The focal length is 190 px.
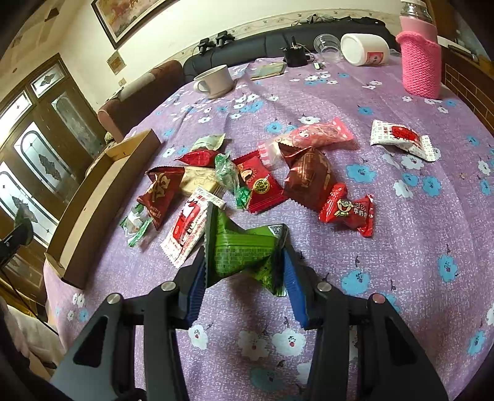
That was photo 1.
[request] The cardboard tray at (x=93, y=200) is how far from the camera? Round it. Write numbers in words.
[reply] thirty-one centimetres
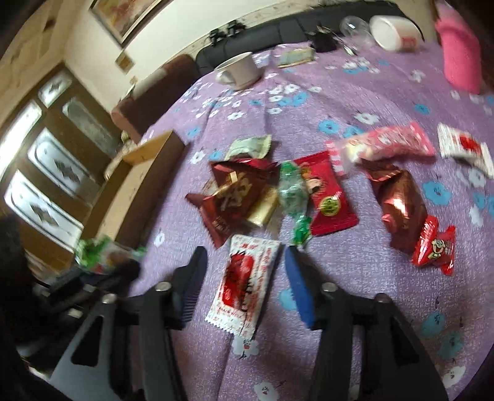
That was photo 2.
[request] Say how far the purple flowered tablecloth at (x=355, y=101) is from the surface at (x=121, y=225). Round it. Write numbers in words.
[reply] thirty-one centimetres
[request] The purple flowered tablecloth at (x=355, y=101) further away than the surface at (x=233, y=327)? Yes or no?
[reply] yes
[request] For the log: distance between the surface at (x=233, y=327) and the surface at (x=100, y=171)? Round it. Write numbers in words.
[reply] three hundred thirty-five centimetres
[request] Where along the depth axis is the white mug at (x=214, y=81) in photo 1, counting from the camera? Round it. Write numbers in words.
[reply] thirty-five centimetres
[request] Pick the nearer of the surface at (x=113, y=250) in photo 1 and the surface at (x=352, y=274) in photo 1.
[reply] the surface at (x=352, y=274) in photo 1
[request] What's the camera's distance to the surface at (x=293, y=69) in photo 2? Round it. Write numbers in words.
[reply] thirty centimetres
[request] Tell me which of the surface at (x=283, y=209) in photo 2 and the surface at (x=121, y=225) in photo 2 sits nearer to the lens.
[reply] the surface at (x=283, y=209) in photo 2
